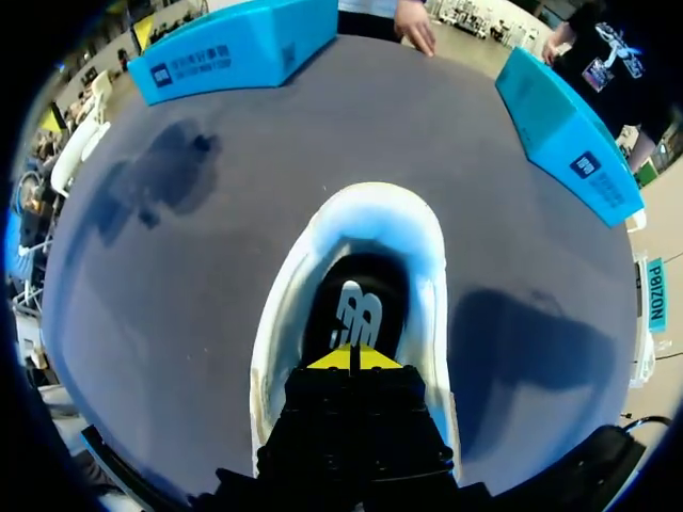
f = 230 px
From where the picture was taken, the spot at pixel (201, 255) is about 0.173 m away.
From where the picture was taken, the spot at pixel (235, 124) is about 0.219 m away.
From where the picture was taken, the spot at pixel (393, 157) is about 0.221 m away.
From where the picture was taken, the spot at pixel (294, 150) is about 0.212 m away.
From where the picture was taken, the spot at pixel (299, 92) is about 0.244 m away.
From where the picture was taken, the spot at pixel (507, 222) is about 0.218 m away.
